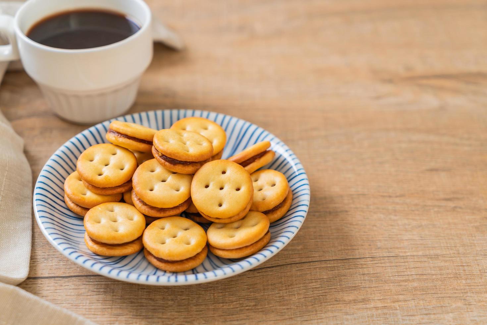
the stack of cookies end-to-end length:
0.15 m
length of the black coffee:
0.09 m
max dimension of the striped ceramic plate:
0.18 m
